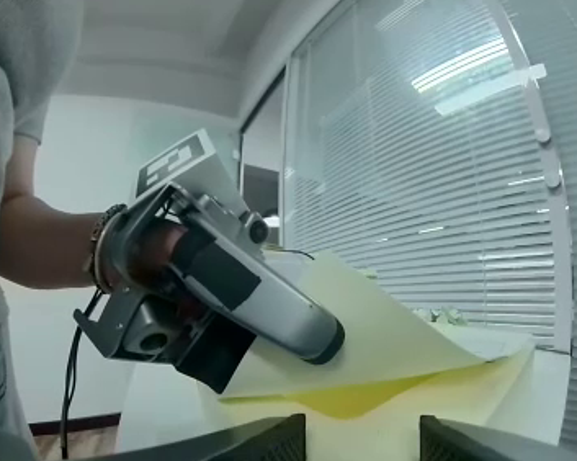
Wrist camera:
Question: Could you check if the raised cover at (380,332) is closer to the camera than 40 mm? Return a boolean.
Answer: False

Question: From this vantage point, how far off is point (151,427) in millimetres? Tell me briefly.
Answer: Point (151,427) is at a depth of 249 mm.

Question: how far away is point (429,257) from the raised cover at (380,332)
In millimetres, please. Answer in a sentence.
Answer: The segment joining the raised cover at (380,332) and point (429,257) has a length of 561 mm.

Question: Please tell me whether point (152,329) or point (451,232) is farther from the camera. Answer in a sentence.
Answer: In terms of distance to the camera, between point (152,329) and point (451,232) the larger belongs to point (451,232).

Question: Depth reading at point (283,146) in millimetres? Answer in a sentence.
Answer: Seen from the camera, point (283,146) lies at a depth of 1366 mm.

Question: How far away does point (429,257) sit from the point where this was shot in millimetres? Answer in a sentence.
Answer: Judging by eye, point (429,257) is 562 mm from the camera.

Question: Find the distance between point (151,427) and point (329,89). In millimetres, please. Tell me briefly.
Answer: Point (151,427) and point (329,89) sit about 1313 mm from each other.

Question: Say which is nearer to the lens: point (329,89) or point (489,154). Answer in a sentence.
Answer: Between point (489,154) and point (329,89), the nearer to the camera turns out to be point (489,154).

